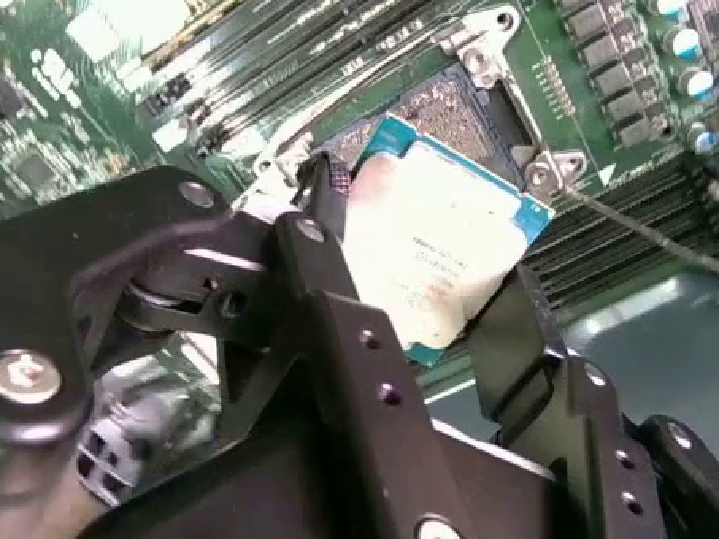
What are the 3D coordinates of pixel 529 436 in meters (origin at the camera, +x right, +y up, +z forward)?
(0.032, -0.031, 0.116)

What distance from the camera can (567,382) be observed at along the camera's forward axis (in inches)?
4.61

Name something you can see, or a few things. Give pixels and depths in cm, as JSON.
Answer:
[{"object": "cpu", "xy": [442, 249], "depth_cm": 14.6}]

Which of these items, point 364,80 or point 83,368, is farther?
point 364,80

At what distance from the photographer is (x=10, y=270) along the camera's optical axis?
75mm

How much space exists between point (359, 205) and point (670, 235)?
14.6cm

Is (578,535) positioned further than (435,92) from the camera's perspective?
No

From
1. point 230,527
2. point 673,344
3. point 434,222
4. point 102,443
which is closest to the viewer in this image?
point 230,527

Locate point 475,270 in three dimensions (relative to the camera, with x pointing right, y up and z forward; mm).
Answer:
(27, 0, 148)

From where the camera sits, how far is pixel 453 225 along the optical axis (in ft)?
0.47

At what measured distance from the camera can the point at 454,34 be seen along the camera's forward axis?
20.3 cm

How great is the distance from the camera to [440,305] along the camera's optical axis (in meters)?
0.15

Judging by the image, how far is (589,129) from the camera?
21.7cm

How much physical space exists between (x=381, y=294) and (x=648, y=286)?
14.6 centimetres

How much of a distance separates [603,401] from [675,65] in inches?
5.57

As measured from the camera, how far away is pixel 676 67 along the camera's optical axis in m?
0.20

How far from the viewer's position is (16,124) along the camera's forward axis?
226mm
